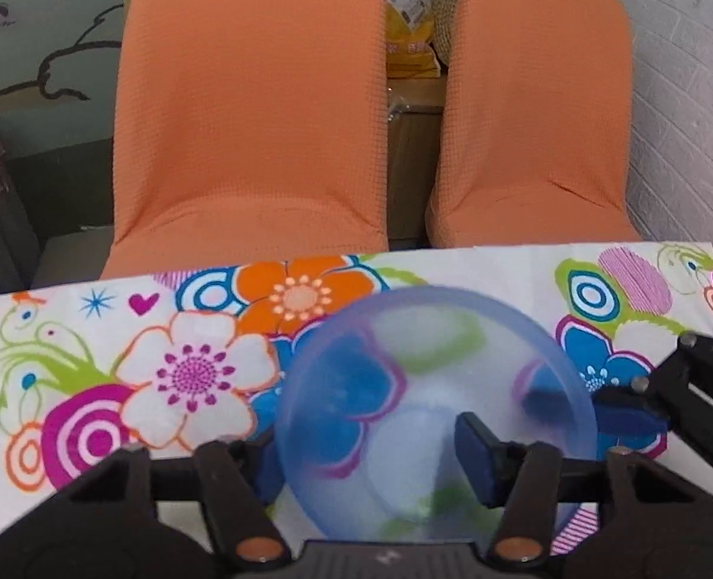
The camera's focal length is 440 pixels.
between point (69, 145) and the flowered tablecloth at (82, 394) which is further from camera
point (69, 145)
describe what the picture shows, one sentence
A dark gripper reaches over a translucent bluish bowl on a table with a colorful floral cloth, with two orange-covered chairs behind it.
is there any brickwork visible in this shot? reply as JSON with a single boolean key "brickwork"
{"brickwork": true}
Find the distance between point (405, 86) and the camera. Report lengths in millimeters. Leave out the unit.
862
How far away from the viewer does point (209, 360) sit, in millimeters? Leave out the unit.
178
Give me the direct distance from the flowered tablecloth at (82, 394) to point (168, 78). Report lengths in millimeters. Leave out the unit.
469
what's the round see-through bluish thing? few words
a translucent plastic bowl
